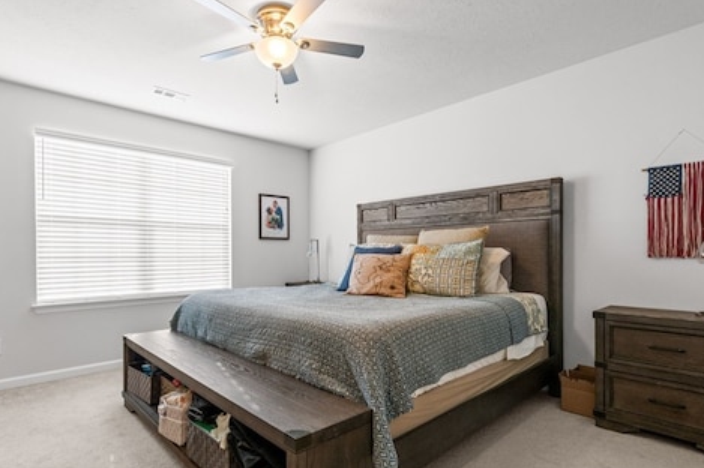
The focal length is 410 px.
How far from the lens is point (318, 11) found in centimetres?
237

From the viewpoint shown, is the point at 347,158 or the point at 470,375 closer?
the point at 470,375

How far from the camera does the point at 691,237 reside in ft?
8.81

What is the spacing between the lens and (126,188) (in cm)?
375

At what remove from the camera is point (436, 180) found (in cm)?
402

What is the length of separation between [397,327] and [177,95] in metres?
2.84

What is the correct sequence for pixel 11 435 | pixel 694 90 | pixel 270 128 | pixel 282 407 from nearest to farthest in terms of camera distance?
1. pixel 282 407
2. pixel 11 435
3. pixel 694 90
4. pixel 270 128

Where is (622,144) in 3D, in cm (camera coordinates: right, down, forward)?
(183, -60, 300)

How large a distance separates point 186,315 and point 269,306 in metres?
0.79

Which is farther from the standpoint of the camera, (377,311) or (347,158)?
(347,158)

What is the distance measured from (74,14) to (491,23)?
2.42 m

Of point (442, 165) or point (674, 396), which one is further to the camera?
point (442, 165)

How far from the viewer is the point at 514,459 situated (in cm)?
211

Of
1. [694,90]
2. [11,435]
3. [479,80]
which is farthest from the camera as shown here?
[479,80]

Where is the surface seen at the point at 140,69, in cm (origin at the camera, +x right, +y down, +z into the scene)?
(-158, -121, 296)

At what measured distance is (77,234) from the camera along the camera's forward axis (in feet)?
11.3

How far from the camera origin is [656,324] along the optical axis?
95.0 inches

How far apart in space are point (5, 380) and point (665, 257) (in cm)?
484

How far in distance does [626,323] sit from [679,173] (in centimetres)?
103

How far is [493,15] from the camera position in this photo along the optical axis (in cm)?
250

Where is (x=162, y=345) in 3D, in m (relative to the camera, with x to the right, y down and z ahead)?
(-1.18, 0.70, 2.41)

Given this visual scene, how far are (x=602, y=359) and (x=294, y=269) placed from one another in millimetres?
3423

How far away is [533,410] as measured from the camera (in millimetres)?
2810
